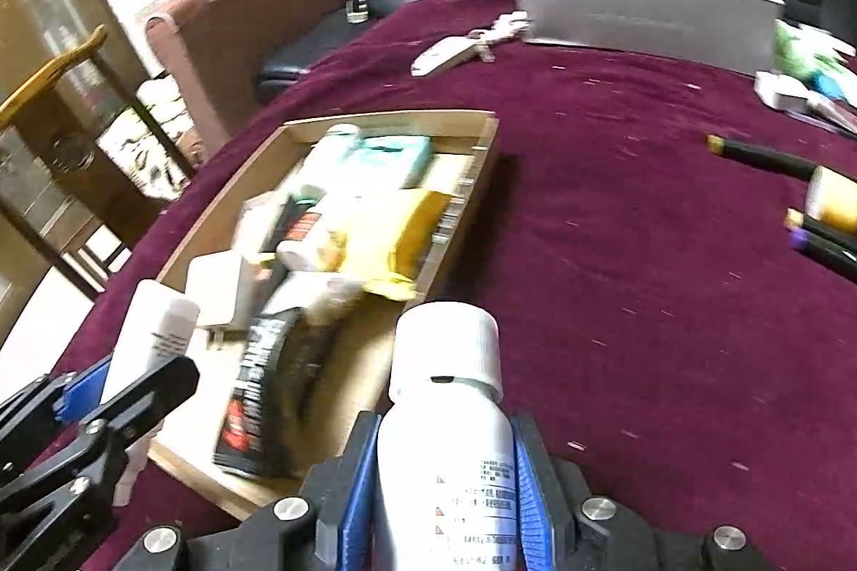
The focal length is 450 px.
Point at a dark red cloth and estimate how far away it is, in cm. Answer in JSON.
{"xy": [714, 379], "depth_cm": 19.4}
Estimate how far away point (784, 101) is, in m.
0.29
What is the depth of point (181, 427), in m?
0.24
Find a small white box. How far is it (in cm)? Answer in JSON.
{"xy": [673, 5], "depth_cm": 31.4}
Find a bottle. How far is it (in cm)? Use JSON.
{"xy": [446, 477], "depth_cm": 8.9}
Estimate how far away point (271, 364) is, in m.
0.20
